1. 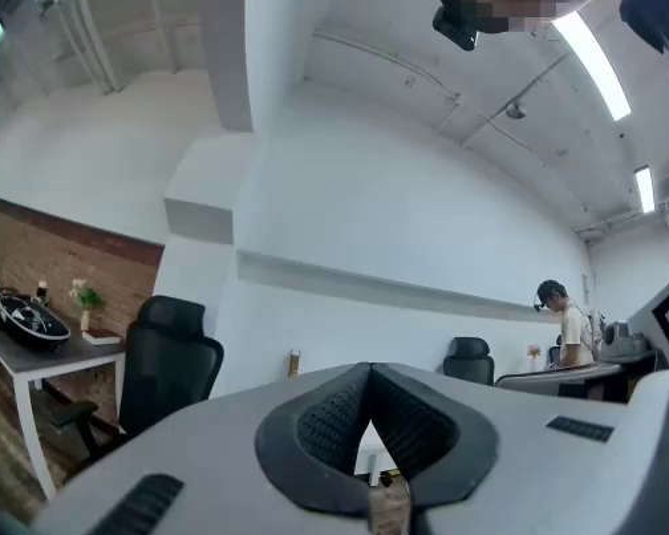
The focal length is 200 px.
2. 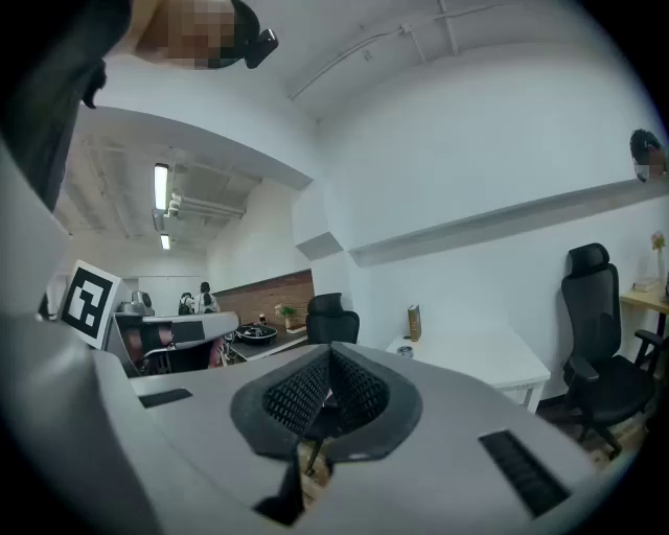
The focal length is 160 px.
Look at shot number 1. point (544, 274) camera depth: 5.6ft
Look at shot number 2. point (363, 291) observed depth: 4.3ft
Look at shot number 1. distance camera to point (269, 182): 3.9ft
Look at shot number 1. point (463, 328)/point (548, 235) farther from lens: point (548, 235)
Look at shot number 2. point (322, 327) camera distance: 3.9ft
